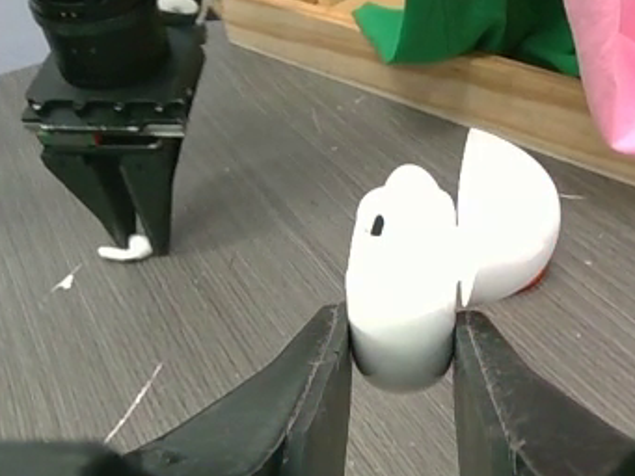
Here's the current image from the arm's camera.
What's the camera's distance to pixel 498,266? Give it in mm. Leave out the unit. 125
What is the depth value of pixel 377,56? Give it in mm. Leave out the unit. 529
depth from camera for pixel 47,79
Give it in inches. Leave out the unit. 15
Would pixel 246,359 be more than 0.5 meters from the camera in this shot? No.
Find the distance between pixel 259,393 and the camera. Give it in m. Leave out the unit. 0.10
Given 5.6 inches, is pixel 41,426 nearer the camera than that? No.
